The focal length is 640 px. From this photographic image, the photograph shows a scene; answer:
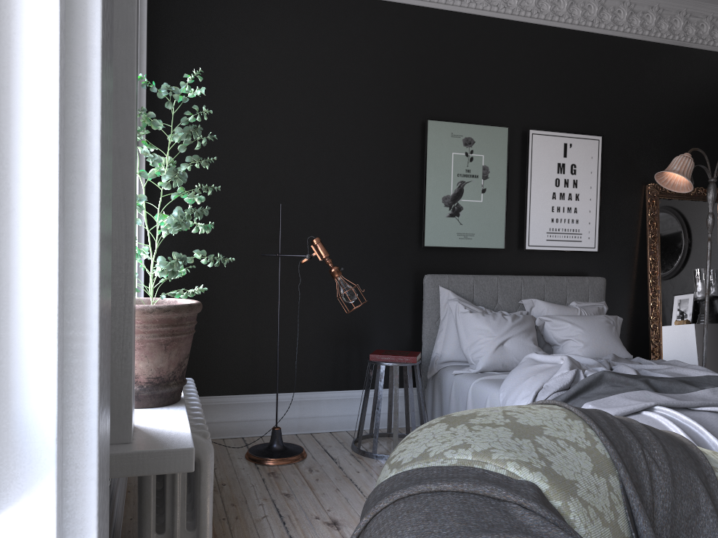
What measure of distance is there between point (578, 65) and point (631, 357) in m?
2.66

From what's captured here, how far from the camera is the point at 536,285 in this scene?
221 inches

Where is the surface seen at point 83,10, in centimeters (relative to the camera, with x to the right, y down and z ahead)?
(-27, -25, 63)

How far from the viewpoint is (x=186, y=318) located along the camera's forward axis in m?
2.13

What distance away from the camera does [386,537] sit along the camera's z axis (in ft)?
2.59

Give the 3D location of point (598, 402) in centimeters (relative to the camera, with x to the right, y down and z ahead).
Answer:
(126, 70, 337)

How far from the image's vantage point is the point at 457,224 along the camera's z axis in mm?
5483

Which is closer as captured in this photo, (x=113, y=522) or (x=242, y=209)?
(x=113, y=522)

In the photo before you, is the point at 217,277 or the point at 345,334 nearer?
the point at 217,277

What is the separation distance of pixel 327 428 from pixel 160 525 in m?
3.00

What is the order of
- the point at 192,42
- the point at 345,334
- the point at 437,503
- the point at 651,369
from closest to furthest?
the point at 437,503 < the point at 651,369 < the point at 192,42 < the point at 345,334

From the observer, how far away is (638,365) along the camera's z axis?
14.6ft

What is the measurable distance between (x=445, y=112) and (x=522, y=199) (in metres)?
1.04

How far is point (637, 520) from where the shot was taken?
3.49 feet

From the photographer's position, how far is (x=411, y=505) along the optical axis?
0.84m

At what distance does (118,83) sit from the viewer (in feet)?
5.51

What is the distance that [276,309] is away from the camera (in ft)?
16.7

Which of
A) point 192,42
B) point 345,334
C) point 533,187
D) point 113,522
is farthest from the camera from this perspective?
point 533,187

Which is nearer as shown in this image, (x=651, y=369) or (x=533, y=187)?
(x=651, y=369)

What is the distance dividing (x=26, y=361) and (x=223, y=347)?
4.49 meters

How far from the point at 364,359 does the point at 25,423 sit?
4.80 metres

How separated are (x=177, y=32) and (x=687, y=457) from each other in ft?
15.0

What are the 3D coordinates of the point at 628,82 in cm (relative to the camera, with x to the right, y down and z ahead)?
(251, -174, 603)
